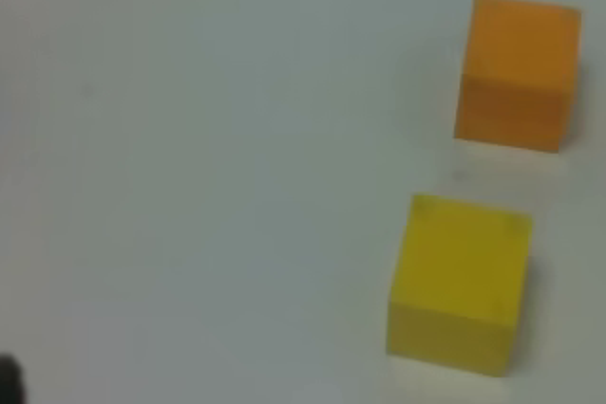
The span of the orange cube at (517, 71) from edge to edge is 41 millimetres.
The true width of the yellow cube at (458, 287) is 41 millimetres.
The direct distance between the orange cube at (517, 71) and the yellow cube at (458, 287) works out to 91 millimetres.
